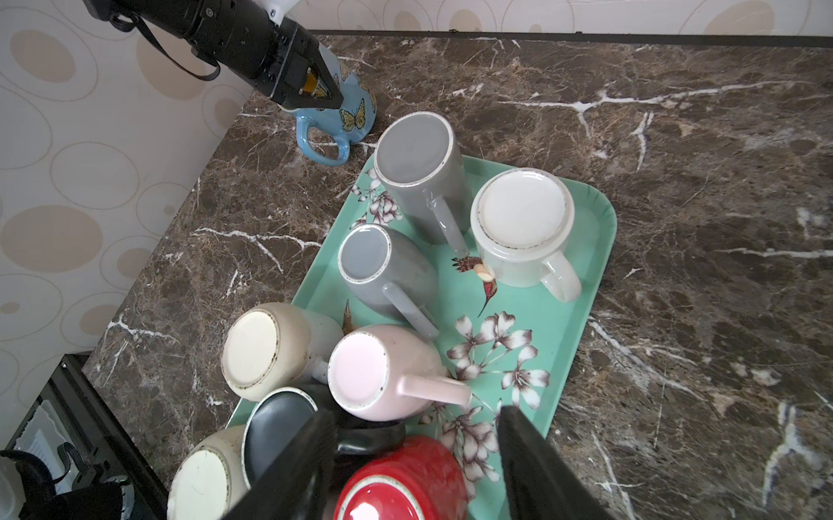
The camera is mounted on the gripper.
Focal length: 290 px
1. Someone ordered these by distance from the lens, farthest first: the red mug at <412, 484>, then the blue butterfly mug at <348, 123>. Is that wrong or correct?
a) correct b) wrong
b)
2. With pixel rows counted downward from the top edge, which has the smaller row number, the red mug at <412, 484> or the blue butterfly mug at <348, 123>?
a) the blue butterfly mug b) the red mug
a)
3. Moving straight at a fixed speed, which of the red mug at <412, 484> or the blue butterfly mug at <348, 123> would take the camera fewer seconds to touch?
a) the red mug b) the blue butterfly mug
a)
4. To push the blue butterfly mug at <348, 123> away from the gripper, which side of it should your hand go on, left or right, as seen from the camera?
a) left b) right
b)
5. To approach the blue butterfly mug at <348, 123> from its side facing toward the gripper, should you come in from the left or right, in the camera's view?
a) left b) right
b)
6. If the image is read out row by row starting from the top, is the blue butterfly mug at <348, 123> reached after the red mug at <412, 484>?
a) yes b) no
b)
